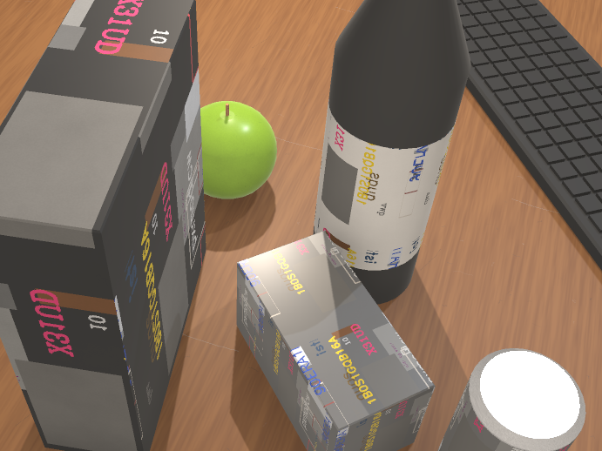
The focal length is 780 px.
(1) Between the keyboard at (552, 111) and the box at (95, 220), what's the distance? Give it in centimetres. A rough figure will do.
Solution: 49 centimetres
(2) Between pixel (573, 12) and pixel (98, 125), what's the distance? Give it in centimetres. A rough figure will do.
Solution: 63 centimetres
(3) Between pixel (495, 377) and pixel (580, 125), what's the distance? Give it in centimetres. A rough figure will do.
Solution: 37 centimetres
